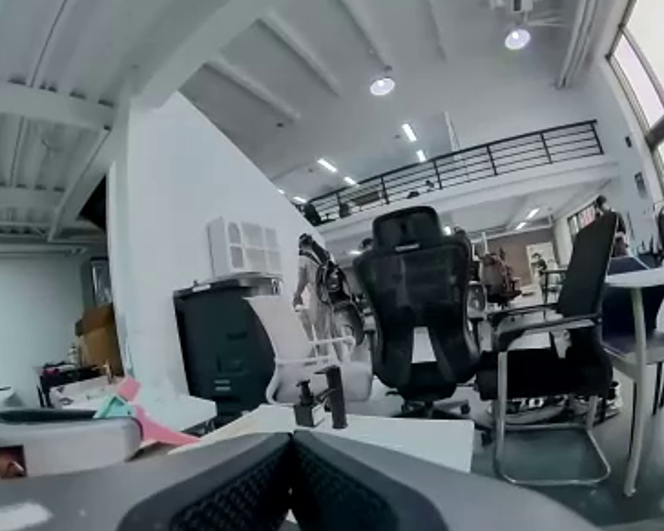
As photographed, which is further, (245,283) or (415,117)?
(415,117)

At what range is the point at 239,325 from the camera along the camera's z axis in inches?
55.27

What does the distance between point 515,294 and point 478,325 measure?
11.779ft

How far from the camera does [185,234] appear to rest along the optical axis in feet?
8.496

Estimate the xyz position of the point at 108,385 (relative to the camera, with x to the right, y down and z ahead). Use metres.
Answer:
(-1.405, 0.743, 1.294)

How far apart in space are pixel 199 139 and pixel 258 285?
2.597 m

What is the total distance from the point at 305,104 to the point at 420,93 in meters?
2.684

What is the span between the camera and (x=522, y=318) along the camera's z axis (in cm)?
121.6

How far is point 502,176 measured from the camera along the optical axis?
4.745 metres

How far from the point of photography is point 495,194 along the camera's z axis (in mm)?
4824

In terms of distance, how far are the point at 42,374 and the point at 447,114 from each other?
7355 millimetres

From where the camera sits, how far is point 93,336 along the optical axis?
1786 mm

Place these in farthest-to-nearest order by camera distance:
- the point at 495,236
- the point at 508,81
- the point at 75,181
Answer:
the point at 495,236, the point at 508,81, the point at 75,181

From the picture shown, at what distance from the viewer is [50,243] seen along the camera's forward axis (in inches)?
112.98

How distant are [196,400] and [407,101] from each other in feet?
21.603

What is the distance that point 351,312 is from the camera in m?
2.602

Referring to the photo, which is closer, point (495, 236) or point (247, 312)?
point (247, 312)

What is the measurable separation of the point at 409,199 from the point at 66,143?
18.066 feet

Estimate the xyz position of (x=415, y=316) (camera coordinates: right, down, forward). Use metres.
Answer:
(0.375, 0.223, 1.212)

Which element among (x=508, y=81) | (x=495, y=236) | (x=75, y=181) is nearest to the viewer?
(x=75, y=181)

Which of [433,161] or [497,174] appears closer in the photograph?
[497,174]

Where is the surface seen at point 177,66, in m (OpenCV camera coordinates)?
(-0.860, -1.215, 1.316)

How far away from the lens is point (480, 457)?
1026mm
